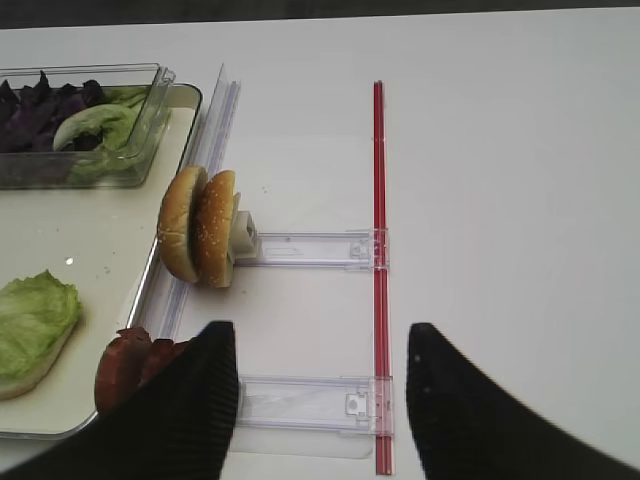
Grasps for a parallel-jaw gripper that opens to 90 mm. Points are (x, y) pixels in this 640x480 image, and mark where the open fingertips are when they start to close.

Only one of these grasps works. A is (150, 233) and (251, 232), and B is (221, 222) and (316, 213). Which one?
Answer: A

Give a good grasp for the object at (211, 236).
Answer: [[153, 226], [253, 212]]

